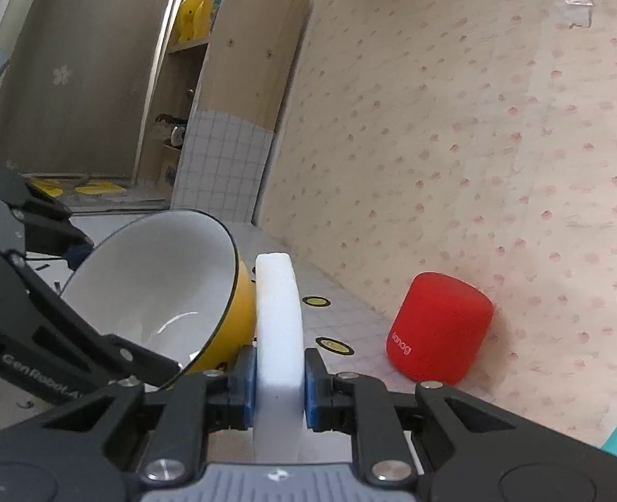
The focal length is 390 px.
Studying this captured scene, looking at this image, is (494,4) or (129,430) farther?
(494,4)

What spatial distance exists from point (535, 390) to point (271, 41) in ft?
1.77

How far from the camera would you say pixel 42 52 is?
43.6cm

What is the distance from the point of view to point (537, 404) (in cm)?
27.3

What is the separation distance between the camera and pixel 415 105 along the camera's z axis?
37.3 centimetres

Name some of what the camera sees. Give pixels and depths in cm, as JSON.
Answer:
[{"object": "white sponge", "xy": [278, 320], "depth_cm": 13.8}, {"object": "red cylinder", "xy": [439, 328], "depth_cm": 28.4}, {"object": "bowl", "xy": [170, 289], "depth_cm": 20.7}]

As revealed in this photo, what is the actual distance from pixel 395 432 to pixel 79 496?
0.06 meters

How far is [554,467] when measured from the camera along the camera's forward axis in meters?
0.05

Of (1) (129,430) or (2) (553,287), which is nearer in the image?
(1) (129,430)

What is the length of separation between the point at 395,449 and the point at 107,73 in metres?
0.68

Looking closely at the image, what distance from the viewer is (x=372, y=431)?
0.229 ft

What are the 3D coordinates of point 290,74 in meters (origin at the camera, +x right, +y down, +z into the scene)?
(-0.024, -0.267, 0.539)

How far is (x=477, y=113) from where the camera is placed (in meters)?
0.32

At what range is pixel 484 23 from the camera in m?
0.30

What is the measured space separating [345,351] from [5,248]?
267mm

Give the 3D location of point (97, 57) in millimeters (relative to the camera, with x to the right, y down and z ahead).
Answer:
(-340, -325, 507)

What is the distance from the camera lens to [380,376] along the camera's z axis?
0.29m

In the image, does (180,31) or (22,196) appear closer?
(22,196)
